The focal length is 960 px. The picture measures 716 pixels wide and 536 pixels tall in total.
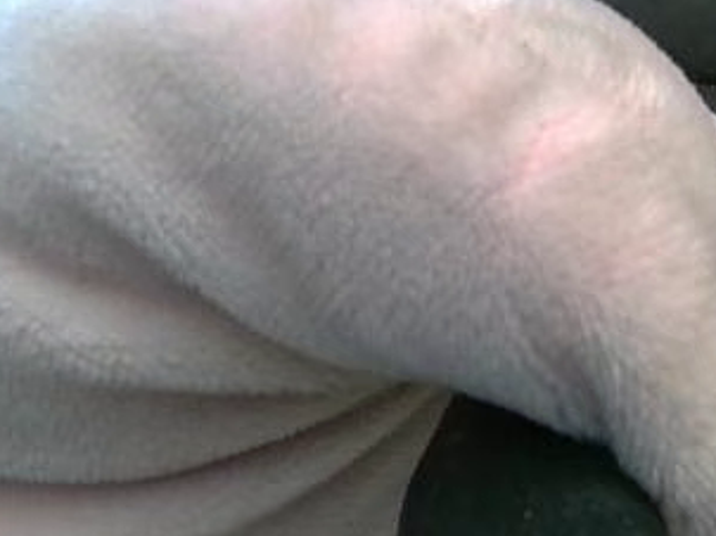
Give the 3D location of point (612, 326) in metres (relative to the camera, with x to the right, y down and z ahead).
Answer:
(0.015, 0.003, 0.055)

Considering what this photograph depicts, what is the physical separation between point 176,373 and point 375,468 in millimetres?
23

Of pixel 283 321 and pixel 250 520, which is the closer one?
pixel 283 321

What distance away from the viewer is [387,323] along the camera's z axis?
0.063 m

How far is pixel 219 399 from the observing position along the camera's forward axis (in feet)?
0.261

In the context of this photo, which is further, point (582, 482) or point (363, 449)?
point (363, 449)

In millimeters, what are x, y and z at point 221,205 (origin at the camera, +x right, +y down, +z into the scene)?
(-9, -4, 66)

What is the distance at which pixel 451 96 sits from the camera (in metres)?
0.060

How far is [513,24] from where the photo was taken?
2.44 inches

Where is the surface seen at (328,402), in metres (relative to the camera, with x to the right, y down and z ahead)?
(-0.002, 0.011, 0.079)

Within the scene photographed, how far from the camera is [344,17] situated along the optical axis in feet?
0.207

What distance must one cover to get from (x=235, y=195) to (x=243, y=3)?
0.50 inches

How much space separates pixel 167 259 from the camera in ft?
0.227

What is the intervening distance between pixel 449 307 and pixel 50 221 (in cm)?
3.1

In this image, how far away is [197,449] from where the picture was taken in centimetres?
8.4

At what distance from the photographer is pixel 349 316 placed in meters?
0.064

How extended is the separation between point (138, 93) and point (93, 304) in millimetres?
17

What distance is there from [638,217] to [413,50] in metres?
0.018

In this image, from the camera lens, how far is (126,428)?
8.2 cm

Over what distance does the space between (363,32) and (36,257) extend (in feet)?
0.101

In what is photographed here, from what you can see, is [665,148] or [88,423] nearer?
[665,148]
